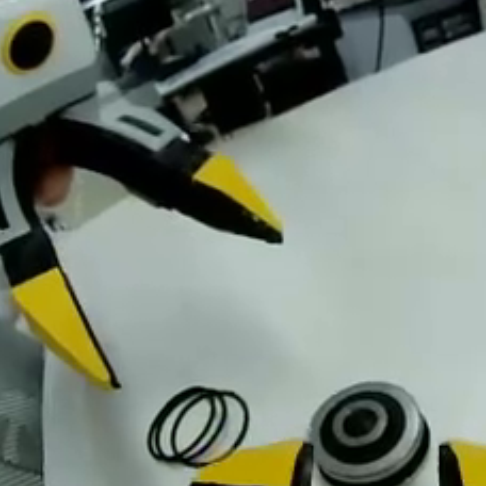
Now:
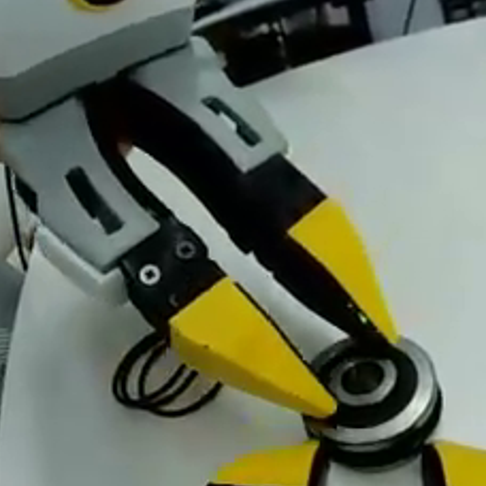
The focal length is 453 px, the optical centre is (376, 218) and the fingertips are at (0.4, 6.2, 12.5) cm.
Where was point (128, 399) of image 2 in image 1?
[163, 455]
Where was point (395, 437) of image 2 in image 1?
[389, 469]
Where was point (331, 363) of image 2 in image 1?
[332, 411]
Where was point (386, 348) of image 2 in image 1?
[379, 395]
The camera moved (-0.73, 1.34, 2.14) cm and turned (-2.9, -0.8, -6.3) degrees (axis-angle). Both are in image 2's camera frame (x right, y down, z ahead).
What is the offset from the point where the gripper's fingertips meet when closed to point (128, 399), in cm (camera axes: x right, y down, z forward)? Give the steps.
In image 1: (163, 455)
Lens distortion: too large to triangulate
Estimated depth: about 15.3 cm
Right of the camera: about -10.0 cm
Down from the camera: about 7.3 cm
Offset = (right, down, depth) - fingertips = (-10.0, 7.3, 15.3) - (0.4, 6.2, 12.5) = (-10.4, 1.1, 2.8) cm
Is that point where the fingertips would close? no
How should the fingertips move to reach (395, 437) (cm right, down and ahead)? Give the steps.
In image 1: (389, 469)
Lens distortion: too large to triangulate
Estimated depth: about 11.4 cm
Right of the camera: about 0.5 cm
Down from the camera: about 6.0 cm
Offset = (right, down, depth) - fingertips = (0.5, 6.0, 11.4) - (0.4, 6.2, 12.5) = (0.1, -0.2, -1.1) cm
Is that point where the fingertips would close? yes
